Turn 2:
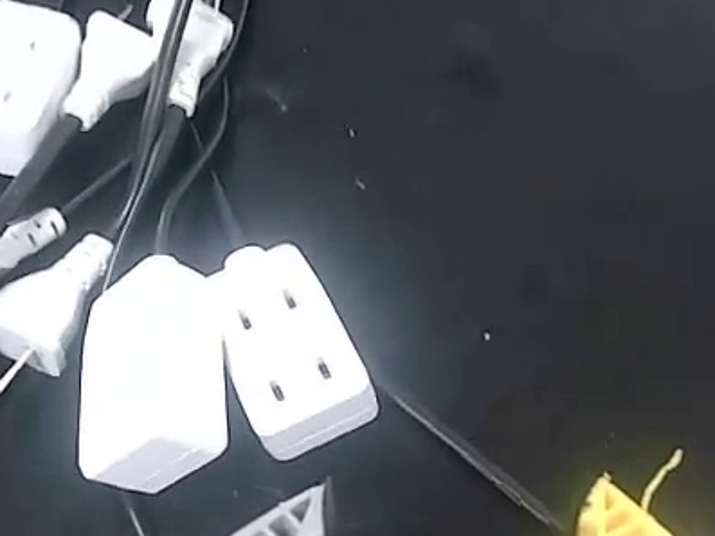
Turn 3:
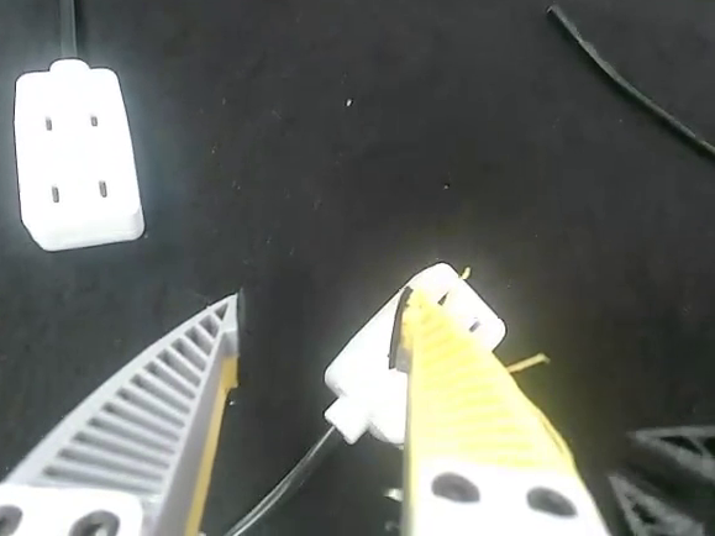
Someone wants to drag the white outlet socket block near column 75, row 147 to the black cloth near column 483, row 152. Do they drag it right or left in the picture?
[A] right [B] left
A
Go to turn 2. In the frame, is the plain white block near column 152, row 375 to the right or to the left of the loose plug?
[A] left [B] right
B
